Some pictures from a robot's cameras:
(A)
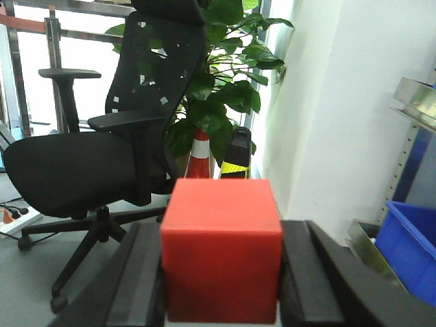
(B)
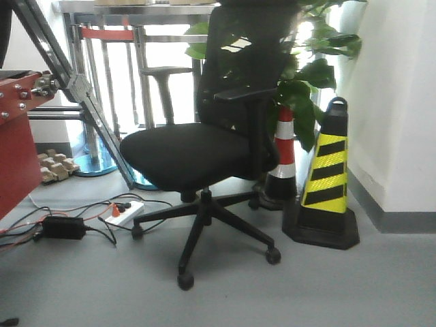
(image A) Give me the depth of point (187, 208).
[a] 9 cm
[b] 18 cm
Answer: [a] 9 cm
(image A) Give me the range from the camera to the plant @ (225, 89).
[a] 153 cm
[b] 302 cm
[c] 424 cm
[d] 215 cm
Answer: [a] 153 cm
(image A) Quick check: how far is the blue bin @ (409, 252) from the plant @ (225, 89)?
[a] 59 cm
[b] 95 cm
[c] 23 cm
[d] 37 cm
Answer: [b] 95 cm
